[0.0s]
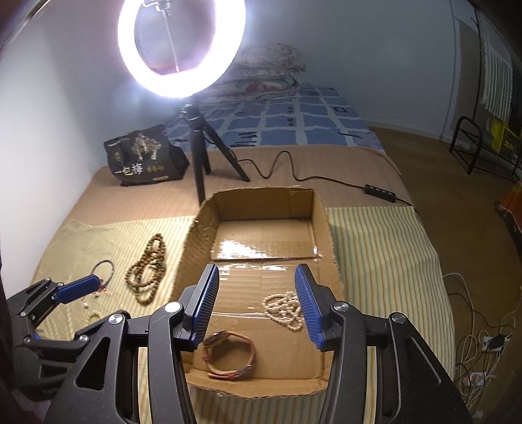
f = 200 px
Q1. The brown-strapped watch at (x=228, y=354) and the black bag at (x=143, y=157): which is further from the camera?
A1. The black bag is more distant.

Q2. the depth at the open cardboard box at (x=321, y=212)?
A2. Roughly 10.1 in from the viewpoint.

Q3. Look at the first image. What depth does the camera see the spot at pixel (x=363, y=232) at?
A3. 11.3 in from the camera.

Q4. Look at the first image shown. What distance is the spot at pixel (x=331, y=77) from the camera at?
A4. It's roughly 44.9 in from the lens.

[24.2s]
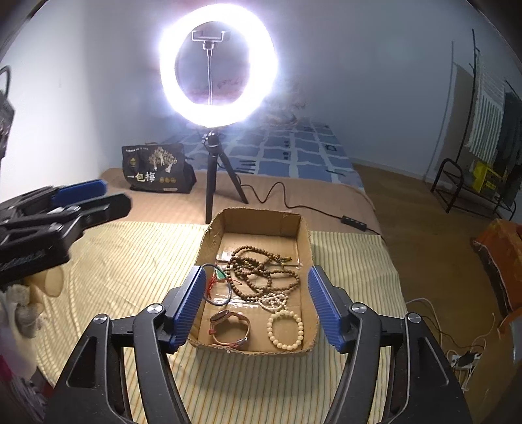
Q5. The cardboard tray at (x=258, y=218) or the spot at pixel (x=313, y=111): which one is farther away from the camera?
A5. The spot at pixel (x=313, y=111), I'd say.

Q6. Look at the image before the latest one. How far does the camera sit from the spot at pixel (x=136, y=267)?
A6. It's roughly 11.8 in from the lens.

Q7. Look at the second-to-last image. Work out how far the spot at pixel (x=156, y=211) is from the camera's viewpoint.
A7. That's 15.7 in.

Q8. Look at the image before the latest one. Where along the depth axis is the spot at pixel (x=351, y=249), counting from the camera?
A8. Estimated at 10.7 in.

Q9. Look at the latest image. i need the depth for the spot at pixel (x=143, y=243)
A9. The spot at pixel (x=143, y=243) sits about 15.5 in away.

